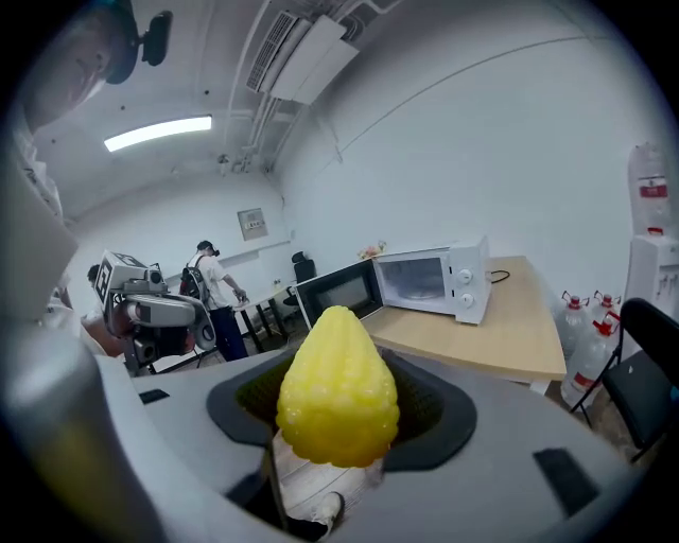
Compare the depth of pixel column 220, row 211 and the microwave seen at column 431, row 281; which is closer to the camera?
the microwave seen at column 431, row 281
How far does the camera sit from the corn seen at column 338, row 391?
0.07 m
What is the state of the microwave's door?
It is open.
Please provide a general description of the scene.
A gripper holds a piece of yellow corn in a room with pale walls, in front of a light wooden table bearing a white appliance. People and other equipment are visible on the left, while large water bottles and a dark chair stand on the right. A bright, elongated light is mounted on the ceiling.
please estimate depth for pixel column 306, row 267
2.95 m
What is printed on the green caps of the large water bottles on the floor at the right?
The caps of those bottles are red rather than green, and no printing on them is discernible.
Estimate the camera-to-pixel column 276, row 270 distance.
2.96 m
